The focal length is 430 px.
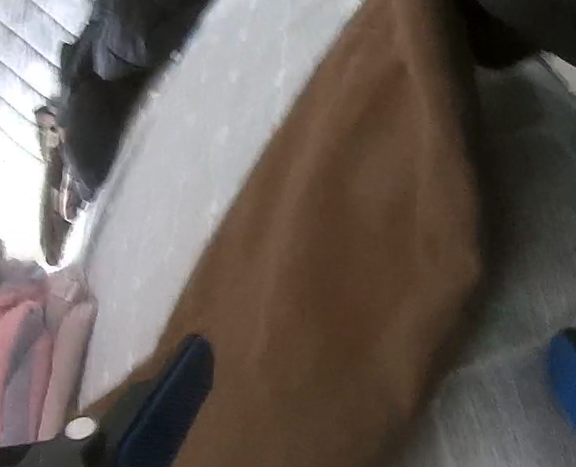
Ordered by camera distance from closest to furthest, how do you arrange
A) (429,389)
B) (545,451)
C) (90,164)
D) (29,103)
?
(545,451), (429,389), (90,164), (29,103)

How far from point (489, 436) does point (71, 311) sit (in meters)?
0.549

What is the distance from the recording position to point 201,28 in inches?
24.03

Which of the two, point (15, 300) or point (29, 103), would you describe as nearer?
point (15, 300)

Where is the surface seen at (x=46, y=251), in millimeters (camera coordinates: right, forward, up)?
(-654, 1033, -50)

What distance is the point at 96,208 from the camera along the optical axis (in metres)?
0.740

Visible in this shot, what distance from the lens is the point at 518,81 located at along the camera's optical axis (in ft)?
0.437

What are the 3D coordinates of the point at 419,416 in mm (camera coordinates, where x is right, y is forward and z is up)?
(36, 114, -54)

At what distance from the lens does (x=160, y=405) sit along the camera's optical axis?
0.089m

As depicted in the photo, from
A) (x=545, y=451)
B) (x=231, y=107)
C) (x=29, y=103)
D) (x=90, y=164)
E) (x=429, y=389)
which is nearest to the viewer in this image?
(x=545, y=451)

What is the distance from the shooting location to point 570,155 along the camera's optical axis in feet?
0.355

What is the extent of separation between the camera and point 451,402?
0.109 metres

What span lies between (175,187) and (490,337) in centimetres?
31.3

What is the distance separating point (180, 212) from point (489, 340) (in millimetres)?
274

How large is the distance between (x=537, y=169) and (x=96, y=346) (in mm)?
495

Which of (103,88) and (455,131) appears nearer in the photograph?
(455,131)

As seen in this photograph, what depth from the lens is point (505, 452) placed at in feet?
0.298

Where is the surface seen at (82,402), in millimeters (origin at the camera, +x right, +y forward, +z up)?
(-268, 472, -207)

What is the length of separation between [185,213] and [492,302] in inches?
10.13

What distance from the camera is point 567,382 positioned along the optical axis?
8.1 centimetres

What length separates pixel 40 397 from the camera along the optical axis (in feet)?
1.535

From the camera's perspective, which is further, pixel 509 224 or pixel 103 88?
pixel 103 88

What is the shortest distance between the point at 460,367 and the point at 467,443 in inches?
0.87
